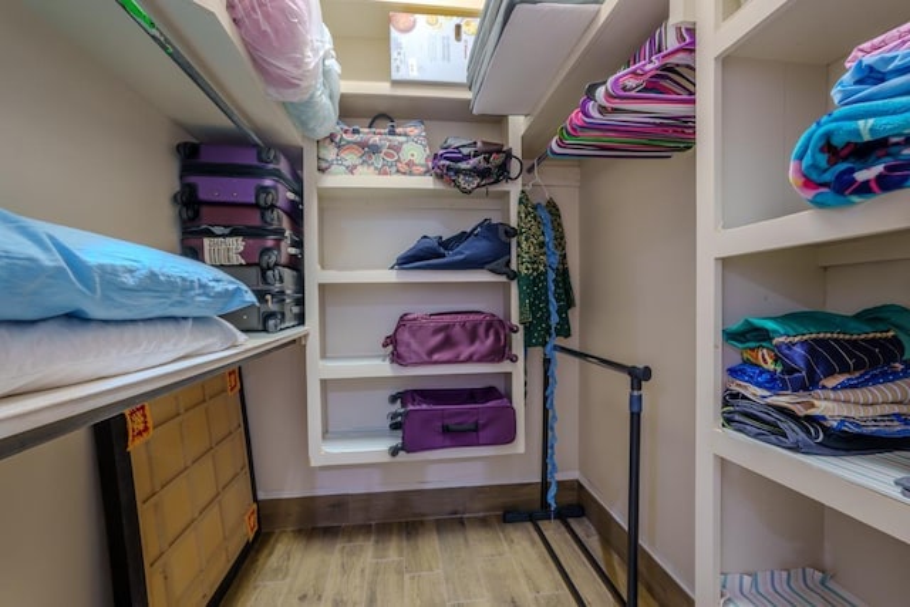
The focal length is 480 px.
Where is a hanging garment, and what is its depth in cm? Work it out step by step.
Position in the image: (538, 273)
Edges: (525, 192), (545, 343)
Size in pixels = sqrt((545 - 525)^2 + (343 - 192)^2) = 152 px
Physical size ≈ 65.3 cm
Depth = focal length * physical size / size in pixels = 480 * 65.3 / 152 = 206.2 cm
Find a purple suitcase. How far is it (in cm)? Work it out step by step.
Position in the image: (238, 176)
Edges: (181, 167), (302, 188)
Size in pixels = sqrt((302 - 181)^2 + (188 - 167)^2) = 123 px
Physical size ≈ 45.0 cm
Depth = focal length * physical size / size in pixels = 480 * 45.0 / 123 = 175.6 cm
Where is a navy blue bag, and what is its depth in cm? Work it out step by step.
Position in the image: (464, 250)
Edges: (395, 259), (511, 245)
Size in pixels = sqrt((511 - 395)^2 + (259 - 245)^2) = 117 px
Physical size ≈ 48.9 cm
Depth = focal length * physical size / size in pixels = 480 * 48.9 / 117 = 200.6 cm
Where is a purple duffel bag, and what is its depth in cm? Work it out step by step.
Position in the image: (451, 339)
Edges: (383, 340), (516, 331)
Size in pixels = sqrt((516 - 383)^2 + (340 - 331)^2) = 133 px
Physical size ≈ 56.0 cm
Depth = focal length * physical size / size in pixels = 480 * 56.0 / 133 = 202.1 cm
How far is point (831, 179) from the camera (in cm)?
84.2
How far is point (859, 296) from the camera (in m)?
1.16
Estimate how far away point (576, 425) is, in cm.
246.4
